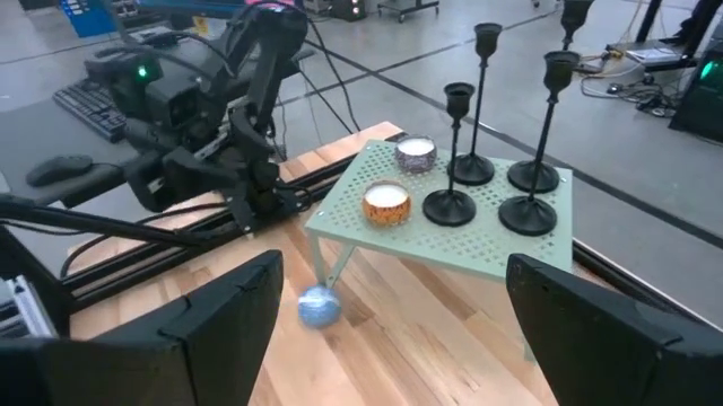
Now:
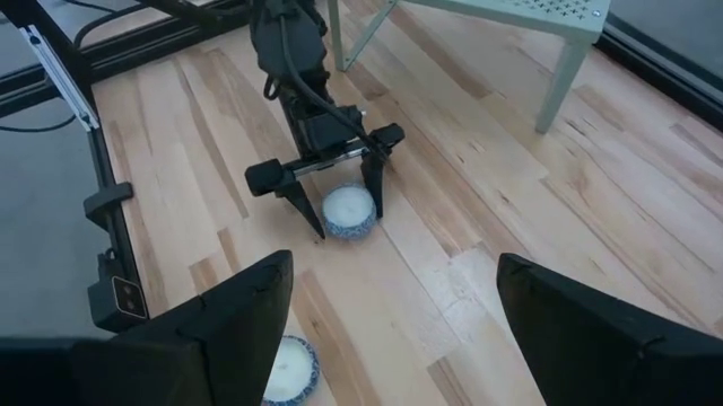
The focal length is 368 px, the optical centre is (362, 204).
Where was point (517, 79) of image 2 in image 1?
[498, 294]
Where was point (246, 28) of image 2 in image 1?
[234, 244]
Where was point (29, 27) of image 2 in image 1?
[17, 278]
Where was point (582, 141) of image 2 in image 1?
hidden
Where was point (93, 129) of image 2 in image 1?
hidden
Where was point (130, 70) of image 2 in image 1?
[114, 296]
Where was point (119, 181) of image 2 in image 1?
out of view
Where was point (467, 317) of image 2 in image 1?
out of view
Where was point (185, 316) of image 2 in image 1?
on the gripper
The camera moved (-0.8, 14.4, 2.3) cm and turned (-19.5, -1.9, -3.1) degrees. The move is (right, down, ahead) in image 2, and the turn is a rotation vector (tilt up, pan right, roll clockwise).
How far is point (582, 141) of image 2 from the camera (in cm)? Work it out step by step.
Same point in image 1: hidden, so can't triangulate
Estimated depth: about 48.3 cm
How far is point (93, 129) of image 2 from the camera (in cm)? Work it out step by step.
Same point in image 1: hidden, so can't triangulate
Estimated depth: about 54.6 cm
